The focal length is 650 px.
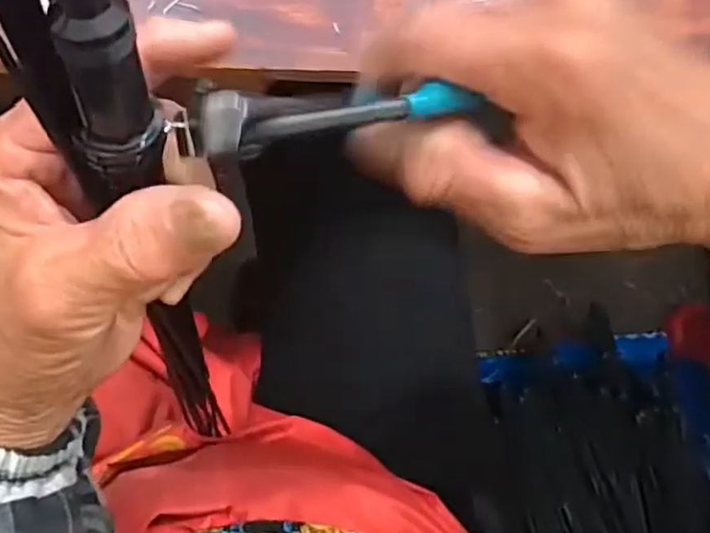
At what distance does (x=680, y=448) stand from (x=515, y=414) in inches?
9.35

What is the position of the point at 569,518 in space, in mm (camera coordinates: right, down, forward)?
(298, 355, 1015)

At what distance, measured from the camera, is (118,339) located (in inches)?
8.65

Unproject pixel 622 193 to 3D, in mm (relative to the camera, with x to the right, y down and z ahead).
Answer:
(74, -21, 193)

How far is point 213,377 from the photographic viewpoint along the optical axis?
557 mm

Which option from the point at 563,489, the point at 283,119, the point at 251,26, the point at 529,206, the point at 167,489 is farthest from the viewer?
the point at 563,489

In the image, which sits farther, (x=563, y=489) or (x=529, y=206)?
(x=563, y=489)

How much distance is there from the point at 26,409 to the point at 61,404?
0.48 inches

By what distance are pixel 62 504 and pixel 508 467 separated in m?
0.886

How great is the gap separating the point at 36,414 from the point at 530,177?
0.171 meters

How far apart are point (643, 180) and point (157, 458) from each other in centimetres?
34.0

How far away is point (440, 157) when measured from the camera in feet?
0.651

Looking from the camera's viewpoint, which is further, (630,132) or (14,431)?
(14,431)

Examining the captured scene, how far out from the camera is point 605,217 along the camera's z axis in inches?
7.77

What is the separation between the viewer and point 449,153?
0.197 meters

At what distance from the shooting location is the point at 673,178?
19.4 cm

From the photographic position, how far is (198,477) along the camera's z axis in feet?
1.190

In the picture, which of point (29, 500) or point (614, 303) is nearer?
point (29, 500)

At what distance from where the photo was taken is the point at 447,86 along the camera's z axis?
0.627ft

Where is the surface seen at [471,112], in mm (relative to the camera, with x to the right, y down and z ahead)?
(34, -46, 196)

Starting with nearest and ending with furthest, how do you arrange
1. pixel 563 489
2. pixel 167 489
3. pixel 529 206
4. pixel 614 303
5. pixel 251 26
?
pixel 529 206, pixel 251 26, pixel 167 489, pixel 563 489, pixel 614 303

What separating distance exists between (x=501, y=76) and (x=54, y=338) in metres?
0.141

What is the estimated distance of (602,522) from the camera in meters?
1.032
